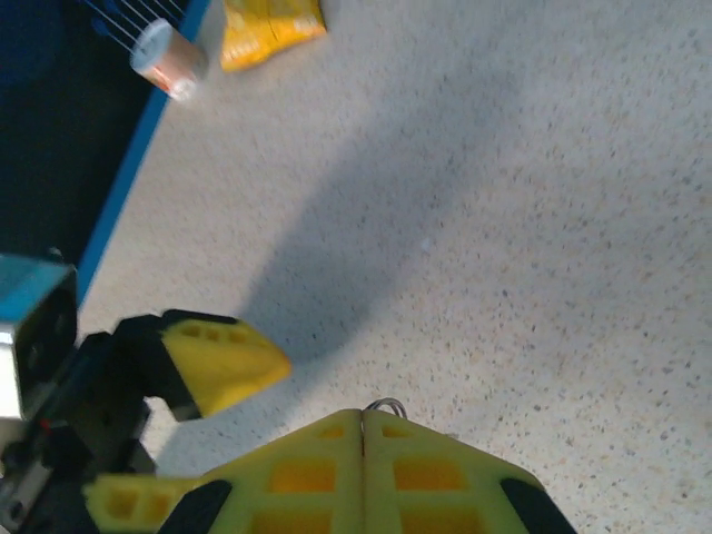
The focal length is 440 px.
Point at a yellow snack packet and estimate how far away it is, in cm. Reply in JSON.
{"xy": [263, 27], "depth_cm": 48.0}
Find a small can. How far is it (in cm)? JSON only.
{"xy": [164, 56], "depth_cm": 53.8}
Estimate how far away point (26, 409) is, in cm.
14.7
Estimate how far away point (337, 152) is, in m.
0.411
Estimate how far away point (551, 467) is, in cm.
24.6
